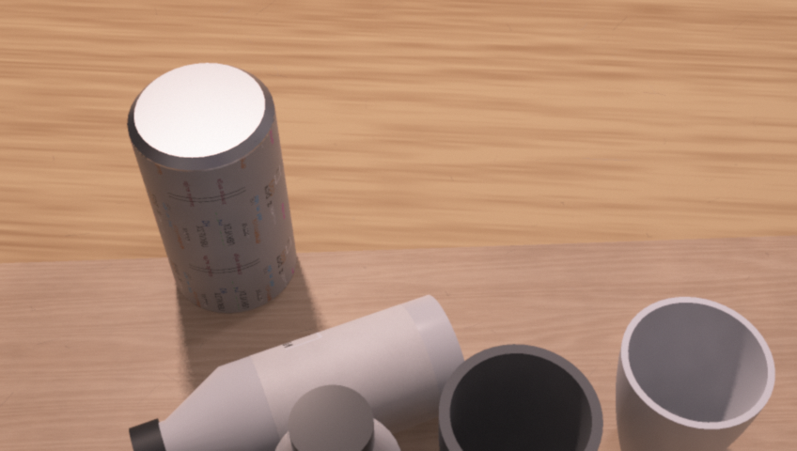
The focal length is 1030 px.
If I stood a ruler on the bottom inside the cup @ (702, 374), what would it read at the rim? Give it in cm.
7.6 cm

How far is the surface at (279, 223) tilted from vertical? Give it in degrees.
0°

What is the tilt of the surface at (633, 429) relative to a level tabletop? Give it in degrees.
82°

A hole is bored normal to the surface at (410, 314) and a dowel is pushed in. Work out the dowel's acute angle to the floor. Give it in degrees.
68°

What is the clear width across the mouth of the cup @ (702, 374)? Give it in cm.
5.7 cm

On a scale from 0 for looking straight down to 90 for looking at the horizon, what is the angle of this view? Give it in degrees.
38°

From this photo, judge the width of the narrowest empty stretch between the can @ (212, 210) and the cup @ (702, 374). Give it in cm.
17.3 cm

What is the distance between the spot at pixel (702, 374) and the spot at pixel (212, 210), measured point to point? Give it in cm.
23.6 cm

